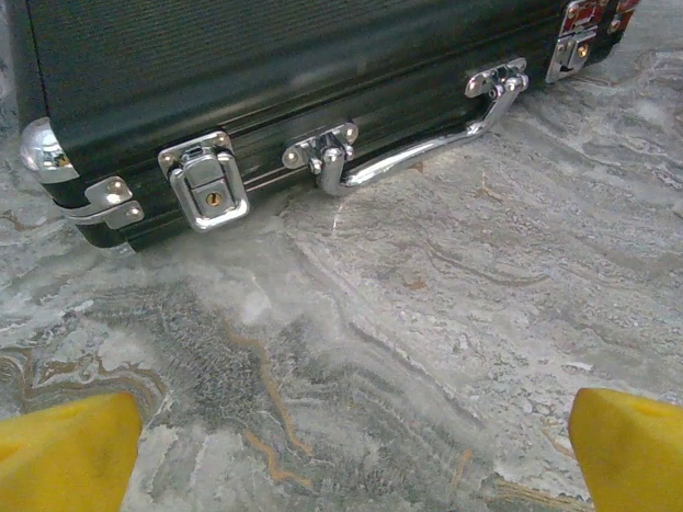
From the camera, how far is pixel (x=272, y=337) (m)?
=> 0.168 meters
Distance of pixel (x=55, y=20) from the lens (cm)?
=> 18.9 centimeters
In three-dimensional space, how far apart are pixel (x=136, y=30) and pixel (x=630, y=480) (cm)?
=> 21.8 centimeters
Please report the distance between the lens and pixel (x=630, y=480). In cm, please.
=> 7.4 centimeters
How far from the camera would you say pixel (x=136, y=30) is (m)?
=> 0.179 meters
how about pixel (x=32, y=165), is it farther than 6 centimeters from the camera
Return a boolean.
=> True
